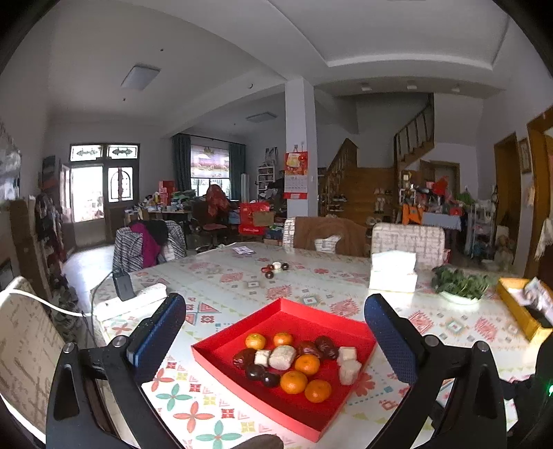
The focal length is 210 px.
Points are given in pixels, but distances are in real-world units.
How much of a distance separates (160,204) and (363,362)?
4.657 metres

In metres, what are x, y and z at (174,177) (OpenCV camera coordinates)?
(-2.811, -1.534, 5.267)

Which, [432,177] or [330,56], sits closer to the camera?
[330,56]

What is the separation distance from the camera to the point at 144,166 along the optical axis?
4.571m

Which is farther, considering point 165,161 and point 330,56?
point 165,161

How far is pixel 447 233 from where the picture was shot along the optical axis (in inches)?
107.14

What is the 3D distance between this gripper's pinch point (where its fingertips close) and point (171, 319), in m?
0.067

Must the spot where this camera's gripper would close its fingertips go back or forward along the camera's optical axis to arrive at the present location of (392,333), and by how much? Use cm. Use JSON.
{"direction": "back", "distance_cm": 5.9}

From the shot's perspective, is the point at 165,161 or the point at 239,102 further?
the point at 165,161

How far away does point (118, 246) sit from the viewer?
898 mm

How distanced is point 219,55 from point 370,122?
383.1 cm

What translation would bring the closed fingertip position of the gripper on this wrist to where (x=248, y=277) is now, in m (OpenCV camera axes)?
(-0.086, 0.108, 0.528)

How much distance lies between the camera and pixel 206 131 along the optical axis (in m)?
5.831

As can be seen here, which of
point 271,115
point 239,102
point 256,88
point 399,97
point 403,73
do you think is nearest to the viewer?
point 403,73

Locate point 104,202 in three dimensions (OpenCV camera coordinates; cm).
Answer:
(-406.2, -72.0, 381.5)

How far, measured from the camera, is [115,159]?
12.707 feet

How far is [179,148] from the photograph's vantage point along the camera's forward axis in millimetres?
5121

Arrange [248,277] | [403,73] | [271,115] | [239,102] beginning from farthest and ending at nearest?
[271,115] → [239,102] → [403,73] → [248,277]

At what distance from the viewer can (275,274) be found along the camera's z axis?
685 millimetres

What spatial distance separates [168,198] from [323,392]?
4.501 meters

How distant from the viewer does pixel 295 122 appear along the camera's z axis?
106.14 inches

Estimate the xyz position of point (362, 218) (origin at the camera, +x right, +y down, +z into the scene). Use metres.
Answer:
(1.579, -0.260, 3.627)

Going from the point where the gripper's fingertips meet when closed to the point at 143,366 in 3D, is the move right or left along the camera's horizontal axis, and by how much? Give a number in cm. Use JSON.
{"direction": "left", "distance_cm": 4.8}

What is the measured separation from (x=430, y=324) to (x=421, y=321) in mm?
24

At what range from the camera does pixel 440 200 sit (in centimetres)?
245.1

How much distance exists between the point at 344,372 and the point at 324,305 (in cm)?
24.4

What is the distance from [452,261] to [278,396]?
3.252 metres
